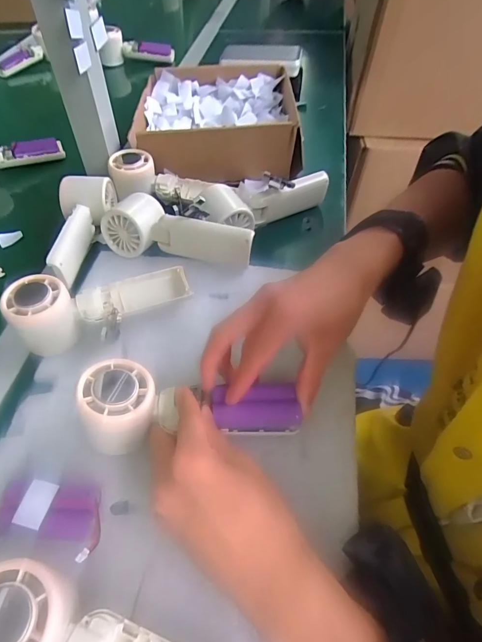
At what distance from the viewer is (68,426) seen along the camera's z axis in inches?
10.91

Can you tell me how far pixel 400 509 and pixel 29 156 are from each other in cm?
66.2

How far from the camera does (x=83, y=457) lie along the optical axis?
26.2 centimetres

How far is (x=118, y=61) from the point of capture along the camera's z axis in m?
0.817

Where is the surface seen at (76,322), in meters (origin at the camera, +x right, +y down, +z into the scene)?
(-0.153, 0.003, 0.325)

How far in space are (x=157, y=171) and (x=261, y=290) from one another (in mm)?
298

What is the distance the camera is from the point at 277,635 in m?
0.173

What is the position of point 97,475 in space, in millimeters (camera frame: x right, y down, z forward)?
(-110, 119, 257)

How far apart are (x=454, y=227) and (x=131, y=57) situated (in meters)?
0.798

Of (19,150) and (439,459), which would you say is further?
(19,150)

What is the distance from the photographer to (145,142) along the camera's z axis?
463 millimetres

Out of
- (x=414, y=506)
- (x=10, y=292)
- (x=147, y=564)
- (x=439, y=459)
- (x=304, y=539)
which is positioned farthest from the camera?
(x=414, y=506)

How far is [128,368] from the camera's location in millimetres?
262

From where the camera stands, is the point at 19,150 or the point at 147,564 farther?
the point at 19,150

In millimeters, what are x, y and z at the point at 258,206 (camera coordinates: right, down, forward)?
(16, -126, 437)

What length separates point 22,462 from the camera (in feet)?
0.832

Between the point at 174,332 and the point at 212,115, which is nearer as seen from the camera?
the point at 174,332

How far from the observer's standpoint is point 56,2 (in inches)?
13.73

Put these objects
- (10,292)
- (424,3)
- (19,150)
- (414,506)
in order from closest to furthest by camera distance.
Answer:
(10,292)
(414,506)
(19,150)
(424,3)

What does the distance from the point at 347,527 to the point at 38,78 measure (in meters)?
1.024

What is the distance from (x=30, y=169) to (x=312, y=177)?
0.424 m

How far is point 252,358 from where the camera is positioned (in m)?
0.263

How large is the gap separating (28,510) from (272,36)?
1098 mm
